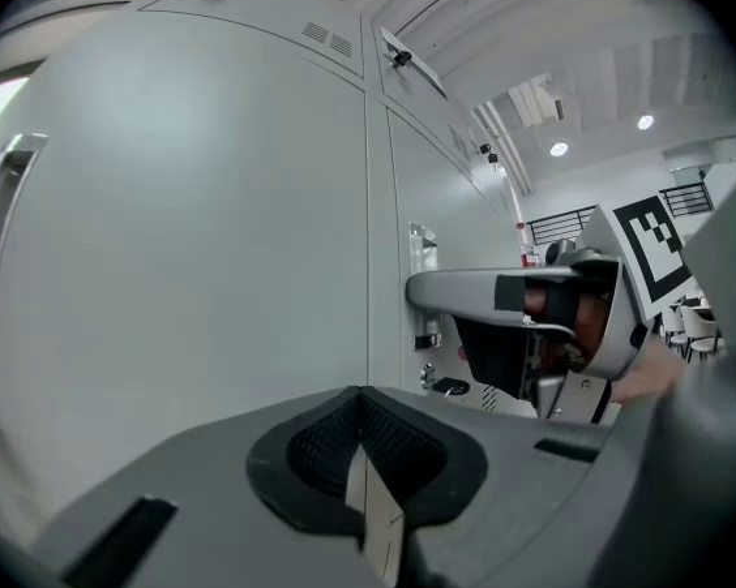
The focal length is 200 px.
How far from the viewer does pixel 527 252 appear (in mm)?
646

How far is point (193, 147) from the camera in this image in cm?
6.1

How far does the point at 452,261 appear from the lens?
0.656 ft

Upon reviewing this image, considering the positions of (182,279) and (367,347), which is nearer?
(182,279)

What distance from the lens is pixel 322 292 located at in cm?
10.2

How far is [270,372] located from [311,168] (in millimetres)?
115

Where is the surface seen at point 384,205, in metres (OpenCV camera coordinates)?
(0.013, -0.067, 0.141)

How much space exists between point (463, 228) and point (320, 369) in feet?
0.780

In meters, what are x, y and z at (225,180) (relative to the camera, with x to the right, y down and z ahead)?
(-0.067, -0.054, 0.072)

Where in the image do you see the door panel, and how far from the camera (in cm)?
(183, 247), 6.1 cm

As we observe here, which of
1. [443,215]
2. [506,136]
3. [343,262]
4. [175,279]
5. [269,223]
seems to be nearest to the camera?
[175,279]

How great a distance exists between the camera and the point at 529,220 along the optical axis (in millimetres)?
4663

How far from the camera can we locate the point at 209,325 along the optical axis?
66 mm

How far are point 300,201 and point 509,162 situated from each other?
20.434 feet

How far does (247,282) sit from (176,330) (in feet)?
0.118

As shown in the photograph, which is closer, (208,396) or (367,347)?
(208,396)

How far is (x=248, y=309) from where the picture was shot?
0.254 feet

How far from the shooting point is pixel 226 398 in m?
0.066
